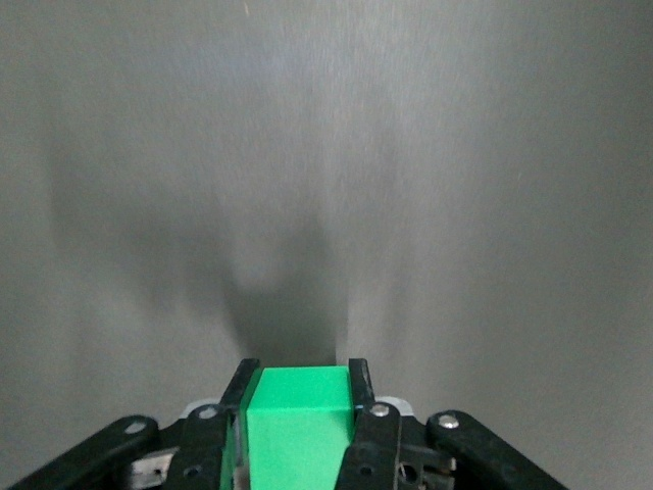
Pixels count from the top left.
Please report the distance between the lens and the surface at <92, 405>. In metres, please. Just the number. 0.17
Which object lies further away from the lens, the green cube at <296, 423> or the surface at <307, 298>? surface at <307, 298>
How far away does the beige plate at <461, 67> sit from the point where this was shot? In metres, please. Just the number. Beige plate not visible
